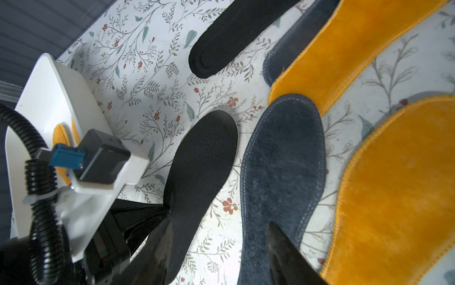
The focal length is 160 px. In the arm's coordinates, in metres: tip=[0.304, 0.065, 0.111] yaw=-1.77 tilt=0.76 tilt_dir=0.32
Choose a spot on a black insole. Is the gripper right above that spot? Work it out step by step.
Black insole: pixel (248, 16)
Spot straight below the gripper: (256, 203)
Error right in the picture ≈ -0.002 m
Error up in the picture ≈ 0.220 m
Picture right, in the arm's axes = (cos(yaw), sin(yaw)) = (cos(-1.77), sin(-1.77)) = (-0.198, -0.980)
Picture up, in the arm's axes = (-sin(yaw), cos(yaw)) = (0.980, -0.198)
Move = error right × picture right + error up × picture up = -0.002 × (-0.198, -0.980) + 0.220 × (0.980, -0.198) = (0.216, -0.042) m
Goal = tip + move = (0.304, 0.065) + (0.216, -0.042) = (0.520, 0.023) m
Length of the move = √(0.216² + (-0.042)²) = 0.220 m
Lined up (within 0.02 m)? 0.220 ≥ 0.02, so no
